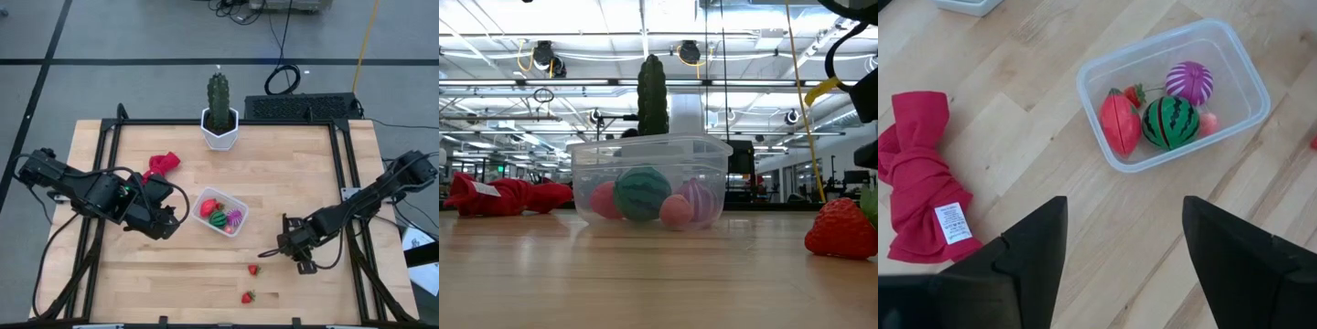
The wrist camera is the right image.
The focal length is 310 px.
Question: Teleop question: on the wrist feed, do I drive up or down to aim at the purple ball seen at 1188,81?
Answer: Up, in its own frame.

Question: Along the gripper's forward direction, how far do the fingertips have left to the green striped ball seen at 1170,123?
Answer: Approx. 8.7 inches.

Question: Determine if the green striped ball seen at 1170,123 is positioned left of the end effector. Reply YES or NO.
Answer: NO

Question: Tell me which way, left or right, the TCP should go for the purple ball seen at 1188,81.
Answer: Right for the purple ball seen at 1188,81.

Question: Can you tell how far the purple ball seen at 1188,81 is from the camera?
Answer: The camera is 13.9 inches from the purple ball seen at 1188,81.

